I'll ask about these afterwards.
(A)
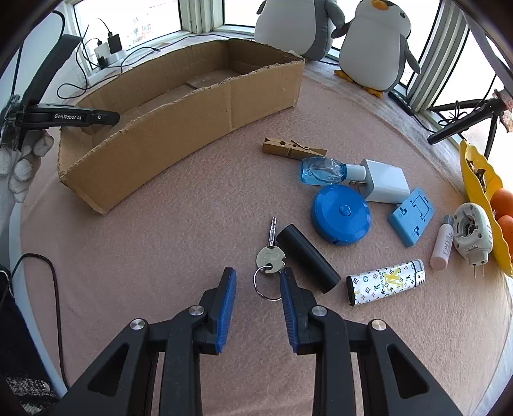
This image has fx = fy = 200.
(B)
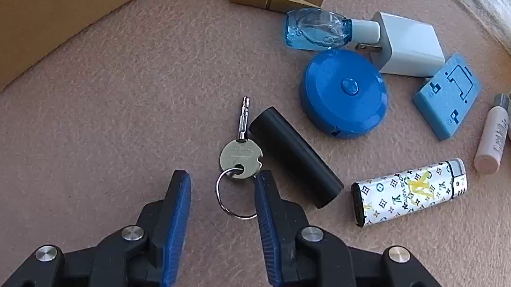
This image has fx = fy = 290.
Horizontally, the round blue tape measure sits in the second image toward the right.
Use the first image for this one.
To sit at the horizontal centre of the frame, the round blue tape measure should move left.
